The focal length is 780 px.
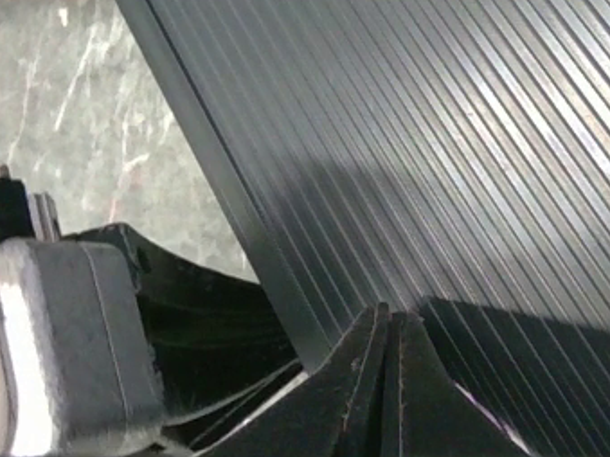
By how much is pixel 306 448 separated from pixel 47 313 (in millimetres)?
77

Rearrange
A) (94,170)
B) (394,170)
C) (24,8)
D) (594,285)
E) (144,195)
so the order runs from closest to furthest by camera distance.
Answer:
(594,285) → (394,170) → (144,195) → (94,170) → (24,8)

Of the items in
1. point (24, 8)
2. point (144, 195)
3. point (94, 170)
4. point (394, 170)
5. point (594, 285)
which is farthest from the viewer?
point (24, 8)

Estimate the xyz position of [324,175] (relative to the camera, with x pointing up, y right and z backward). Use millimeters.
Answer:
(11, 5, -166)

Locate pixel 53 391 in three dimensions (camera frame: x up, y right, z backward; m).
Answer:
(-0.028, -0.042, -0.140)

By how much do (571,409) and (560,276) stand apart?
2.3 cm

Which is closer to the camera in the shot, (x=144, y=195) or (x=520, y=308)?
(x=520, y=308)

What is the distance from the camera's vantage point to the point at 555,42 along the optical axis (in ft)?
0.390

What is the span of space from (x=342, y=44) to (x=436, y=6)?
0.025 meters

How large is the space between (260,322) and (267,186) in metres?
0.085

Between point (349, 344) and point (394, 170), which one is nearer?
point (349, 344)

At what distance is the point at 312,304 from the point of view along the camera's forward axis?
174mm

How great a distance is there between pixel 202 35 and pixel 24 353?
0.087 metres

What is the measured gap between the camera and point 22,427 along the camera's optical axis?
14.2cm

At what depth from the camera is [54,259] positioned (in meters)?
0.150

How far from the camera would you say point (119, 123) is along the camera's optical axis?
43.8 cm

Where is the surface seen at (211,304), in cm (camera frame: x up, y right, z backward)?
(-2.3, -2.7, -24.0)

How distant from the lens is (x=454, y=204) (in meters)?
0.139

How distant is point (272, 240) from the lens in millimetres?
183

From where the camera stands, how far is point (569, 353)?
12.5 centimetres

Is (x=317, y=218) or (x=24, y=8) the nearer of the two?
(x=317, y=218)

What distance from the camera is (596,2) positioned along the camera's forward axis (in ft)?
0.368

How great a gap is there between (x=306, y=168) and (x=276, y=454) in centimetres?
9.6
